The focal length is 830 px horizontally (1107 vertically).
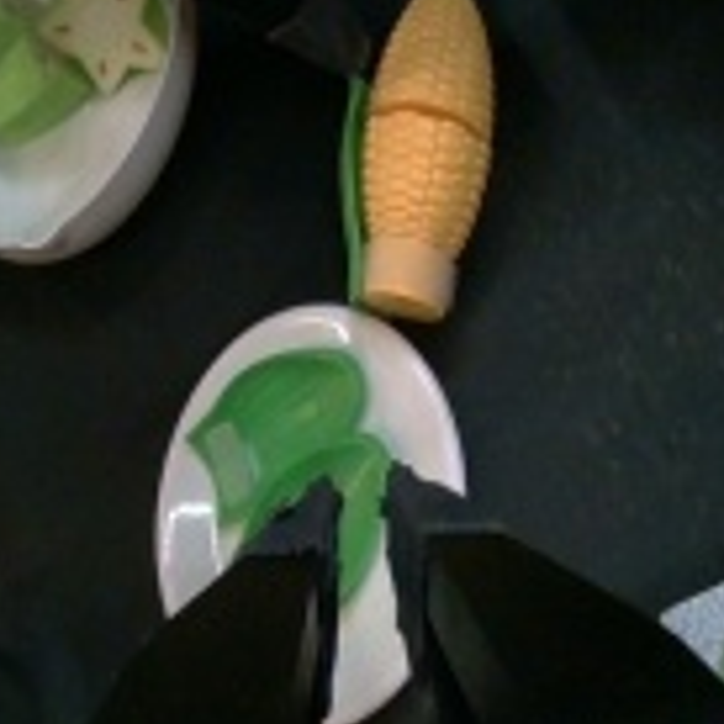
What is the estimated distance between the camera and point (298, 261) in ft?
0.881

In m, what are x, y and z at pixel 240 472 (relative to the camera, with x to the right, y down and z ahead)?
(-0.036, 0.025, 0.246)

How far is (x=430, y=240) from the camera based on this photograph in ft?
0.759

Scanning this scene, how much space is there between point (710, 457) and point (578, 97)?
0.293ft

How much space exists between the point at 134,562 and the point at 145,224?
90mm

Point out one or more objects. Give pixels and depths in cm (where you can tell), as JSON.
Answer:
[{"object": "green leaf", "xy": [303, 446]}, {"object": "corn", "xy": [425, 150], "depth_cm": 23.0}]

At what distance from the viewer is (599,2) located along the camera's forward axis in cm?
25.9

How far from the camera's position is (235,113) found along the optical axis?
0.961ft

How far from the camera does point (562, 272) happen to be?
0.785 ft

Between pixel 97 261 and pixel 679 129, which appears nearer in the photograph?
pixel 679 129

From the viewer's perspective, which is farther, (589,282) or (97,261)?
(97,261)

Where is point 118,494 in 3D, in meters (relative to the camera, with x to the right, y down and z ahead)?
(-0.079, 0.032, 0.267)

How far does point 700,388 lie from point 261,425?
0.398 ft

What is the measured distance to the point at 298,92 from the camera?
287 mm

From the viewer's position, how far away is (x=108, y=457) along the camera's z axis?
271mm

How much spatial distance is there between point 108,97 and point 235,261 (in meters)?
0.076

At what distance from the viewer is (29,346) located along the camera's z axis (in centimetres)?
29.4
